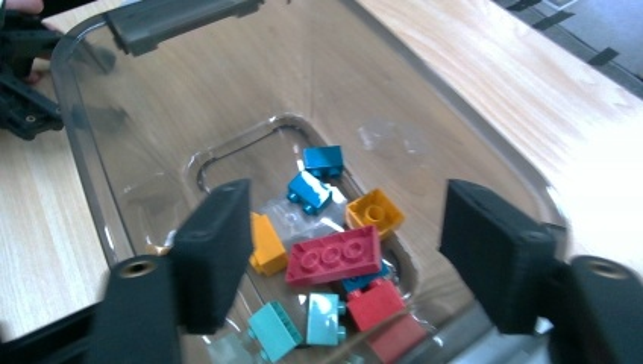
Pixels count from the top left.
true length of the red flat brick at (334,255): 63 millimetres
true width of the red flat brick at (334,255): 29 millimetres
